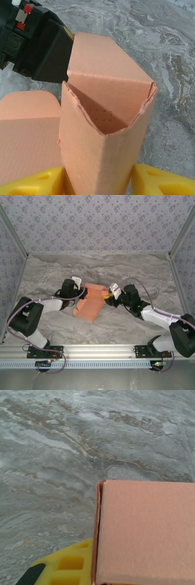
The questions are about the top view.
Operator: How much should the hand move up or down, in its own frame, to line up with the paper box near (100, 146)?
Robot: 3.4 centimeters up
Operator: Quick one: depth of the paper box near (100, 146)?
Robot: 6.0 centimeters
